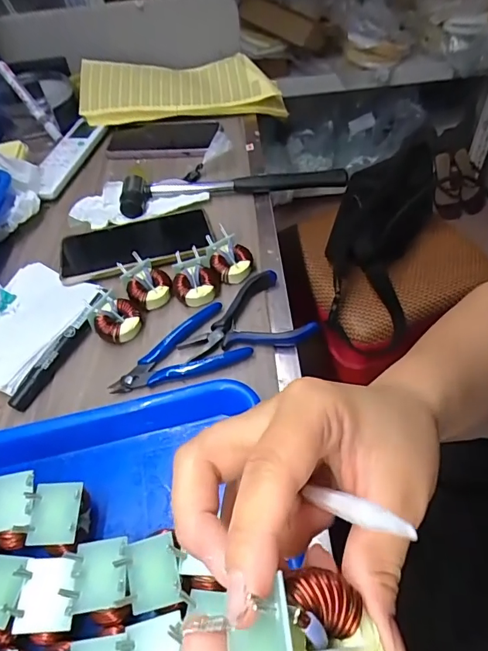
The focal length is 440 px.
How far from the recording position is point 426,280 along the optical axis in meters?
0.678

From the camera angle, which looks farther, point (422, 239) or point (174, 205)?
point (422, 239)

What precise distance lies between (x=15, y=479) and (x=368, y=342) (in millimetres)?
507

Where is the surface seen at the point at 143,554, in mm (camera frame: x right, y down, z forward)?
(-58, 132, 255)

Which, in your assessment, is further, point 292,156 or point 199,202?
point 292,156

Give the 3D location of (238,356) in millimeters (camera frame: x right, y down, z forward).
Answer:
(-5, 26, 374)

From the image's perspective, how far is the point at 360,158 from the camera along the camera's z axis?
1490 mm

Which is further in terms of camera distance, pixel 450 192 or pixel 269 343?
pixel 450 192

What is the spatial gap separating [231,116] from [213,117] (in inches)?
1.09

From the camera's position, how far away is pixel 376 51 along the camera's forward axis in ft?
4.254

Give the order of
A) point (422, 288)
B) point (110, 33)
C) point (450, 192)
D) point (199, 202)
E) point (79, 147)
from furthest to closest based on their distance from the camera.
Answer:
point (450, 192) > point (110, 33) > point (422, 288) > point (79, 147) > point (199, 202)

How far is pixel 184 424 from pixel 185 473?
0.646 ft

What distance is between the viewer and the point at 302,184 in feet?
1.704

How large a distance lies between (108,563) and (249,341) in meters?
0.199

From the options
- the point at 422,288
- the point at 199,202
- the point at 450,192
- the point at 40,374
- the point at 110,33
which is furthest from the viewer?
the point at 450,192

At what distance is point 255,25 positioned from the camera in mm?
1269

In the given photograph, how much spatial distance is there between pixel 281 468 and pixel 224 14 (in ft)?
2.363

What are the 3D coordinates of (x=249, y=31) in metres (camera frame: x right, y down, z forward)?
(0.016, -0.844, 1.264)

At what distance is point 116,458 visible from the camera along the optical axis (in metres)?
0.330

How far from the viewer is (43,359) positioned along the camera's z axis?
0.385 m

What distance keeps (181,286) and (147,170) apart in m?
0.282

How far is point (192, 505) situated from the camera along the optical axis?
144mm

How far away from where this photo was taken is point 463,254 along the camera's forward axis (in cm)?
71.9
